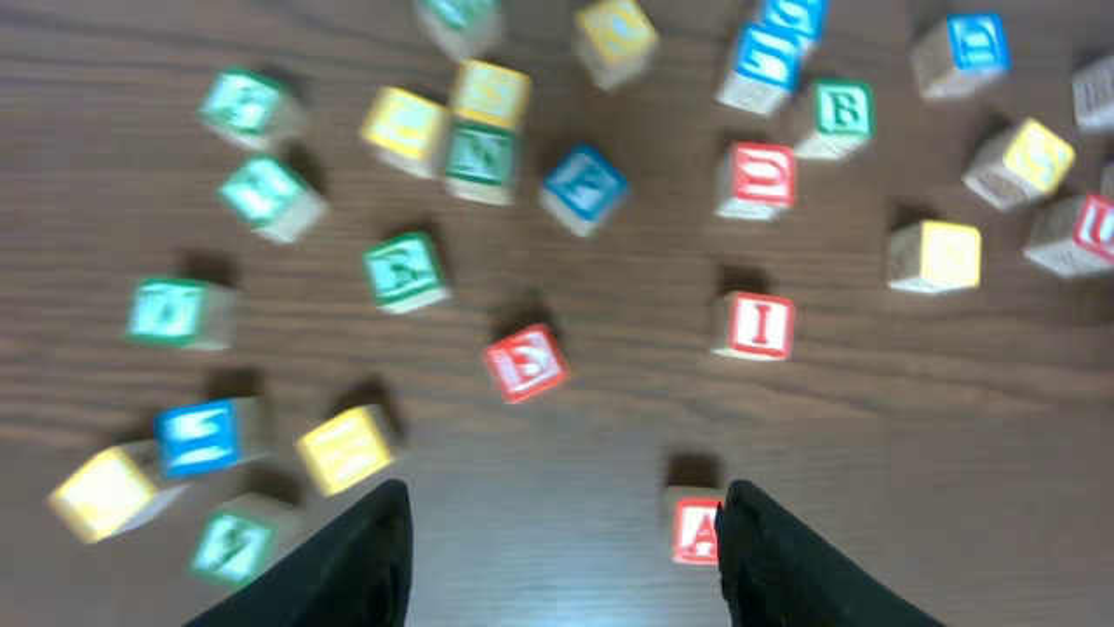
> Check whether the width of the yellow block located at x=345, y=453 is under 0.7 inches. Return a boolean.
False
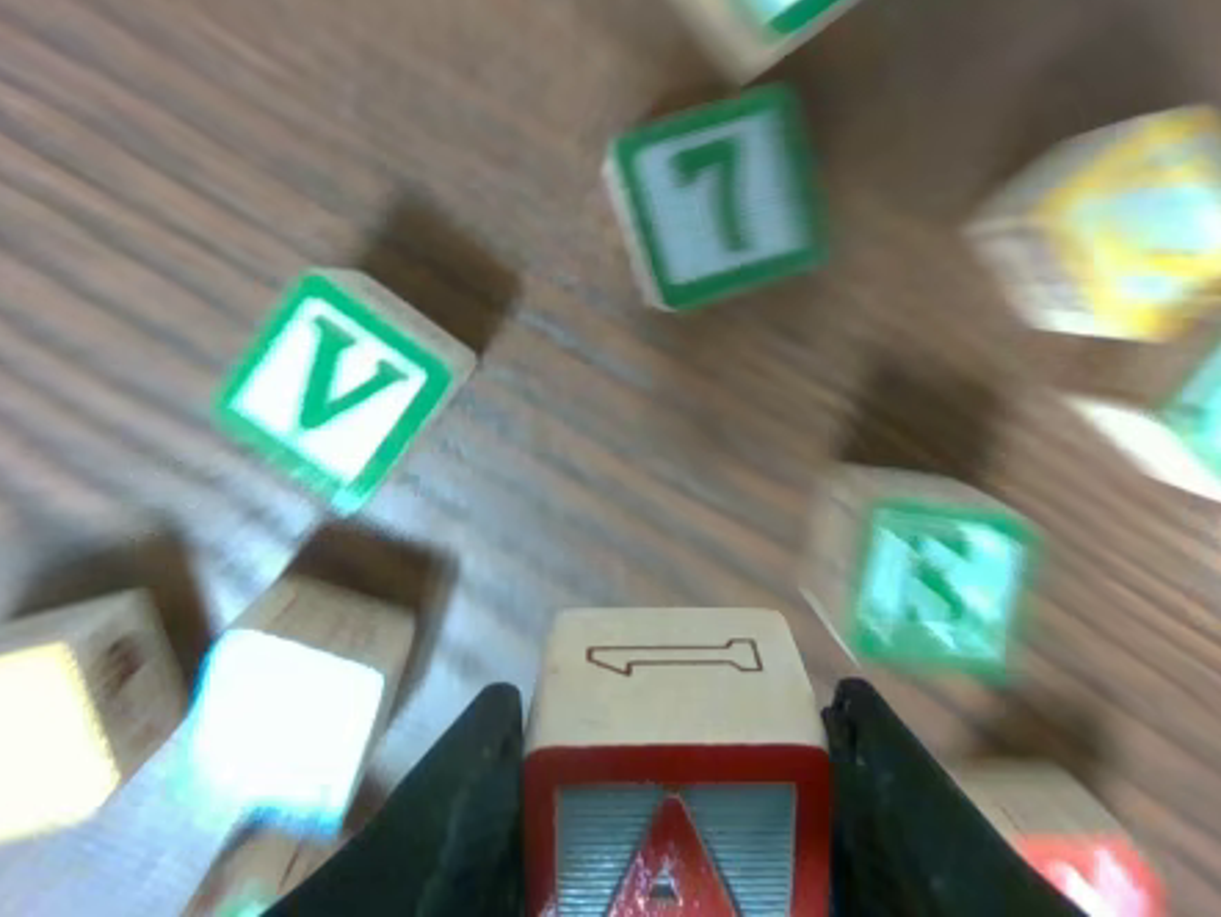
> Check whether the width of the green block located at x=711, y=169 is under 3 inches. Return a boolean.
True
